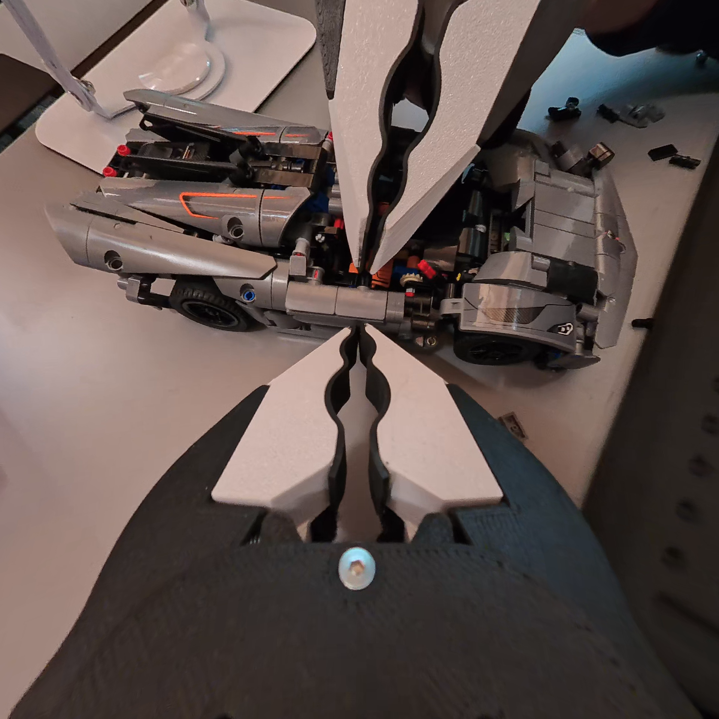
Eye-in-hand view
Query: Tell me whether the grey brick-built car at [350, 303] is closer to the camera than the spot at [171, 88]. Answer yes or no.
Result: Yes.
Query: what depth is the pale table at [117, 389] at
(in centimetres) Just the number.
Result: 19.0
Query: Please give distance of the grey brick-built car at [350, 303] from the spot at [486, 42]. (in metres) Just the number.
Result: 0.101
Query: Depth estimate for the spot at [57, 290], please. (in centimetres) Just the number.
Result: 21.3
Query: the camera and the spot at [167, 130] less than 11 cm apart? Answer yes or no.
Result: No.
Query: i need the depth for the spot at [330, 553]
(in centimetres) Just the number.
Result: 5.1
